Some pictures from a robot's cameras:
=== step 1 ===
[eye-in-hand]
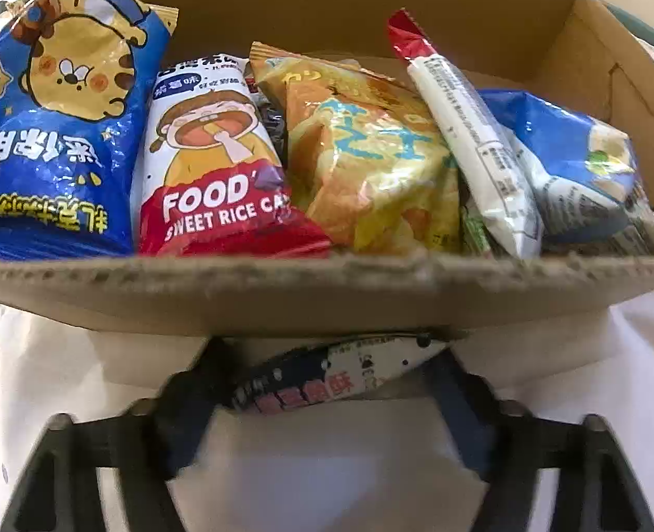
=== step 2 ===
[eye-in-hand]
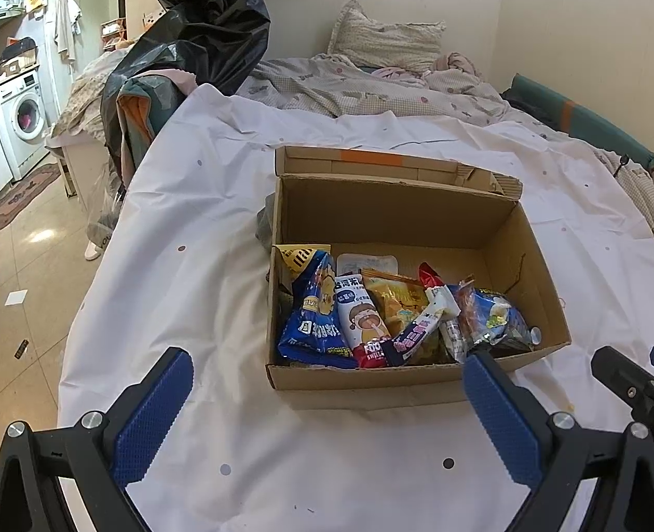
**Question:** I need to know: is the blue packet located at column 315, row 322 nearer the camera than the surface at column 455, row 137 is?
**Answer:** yes

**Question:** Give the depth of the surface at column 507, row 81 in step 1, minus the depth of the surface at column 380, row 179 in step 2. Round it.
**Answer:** -14 cm

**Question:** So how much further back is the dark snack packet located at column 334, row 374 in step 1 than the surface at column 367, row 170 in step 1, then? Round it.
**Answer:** 2 cm

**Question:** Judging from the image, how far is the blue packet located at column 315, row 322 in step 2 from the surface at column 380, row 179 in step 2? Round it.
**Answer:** 17 cm

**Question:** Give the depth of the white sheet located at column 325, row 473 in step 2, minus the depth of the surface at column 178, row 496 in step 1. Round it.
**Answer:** 15 cm

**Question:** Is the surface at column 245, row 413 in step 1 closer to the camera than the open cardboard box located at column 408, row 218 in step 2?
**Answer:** yes

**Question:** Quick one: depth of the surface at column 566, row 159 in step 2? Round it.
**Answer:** 66 cm

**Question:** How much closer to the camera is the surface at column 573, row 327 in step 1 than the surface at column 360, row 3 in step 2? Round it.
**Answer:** 108 cm

